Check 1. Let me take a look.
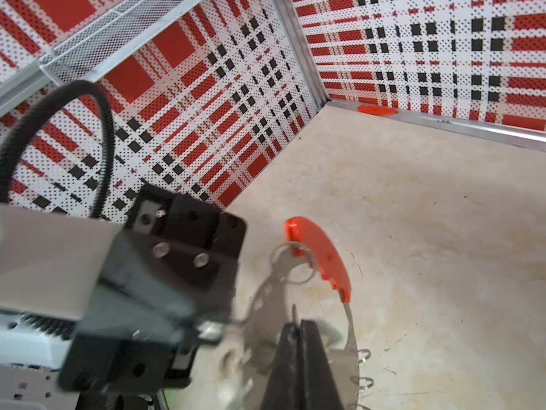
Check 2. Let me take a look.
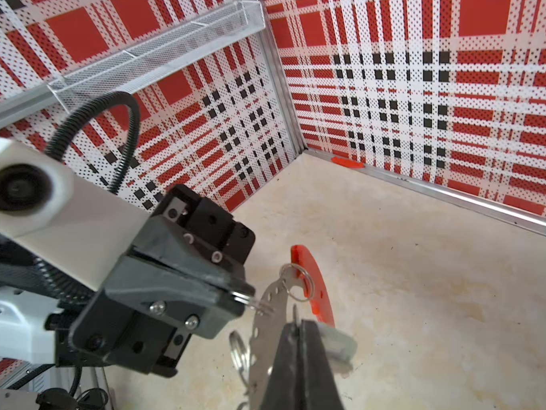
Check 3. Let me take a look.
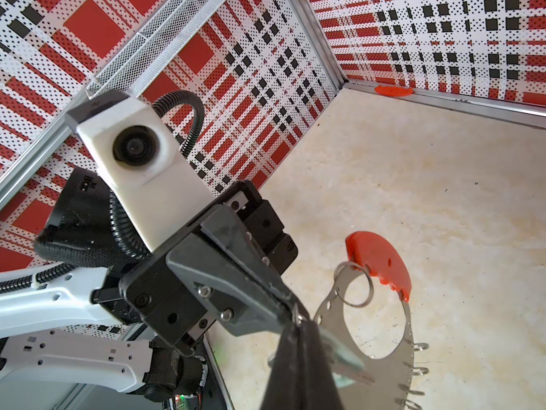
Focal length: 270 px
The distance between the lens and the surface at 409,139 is 560 mm.
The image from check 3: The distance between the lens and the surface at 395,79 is 682 mm.
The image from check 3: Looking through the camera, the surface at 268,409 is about 63 mm away.
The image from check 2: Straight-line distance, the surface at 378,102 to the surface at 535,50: 298 mm.
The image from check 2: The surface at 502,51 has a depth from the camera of 384 mm.
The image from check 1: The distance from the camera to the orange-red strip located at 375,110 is 684 mm.
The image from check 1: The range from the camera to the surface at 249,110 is 741 mm.
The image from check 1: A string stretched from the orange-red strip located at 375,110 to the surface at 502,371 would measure 571 mm.
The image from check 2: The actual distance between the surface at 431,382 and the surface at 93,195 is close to 452 mm.
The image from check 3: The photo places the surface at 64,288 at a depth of 299 mm.
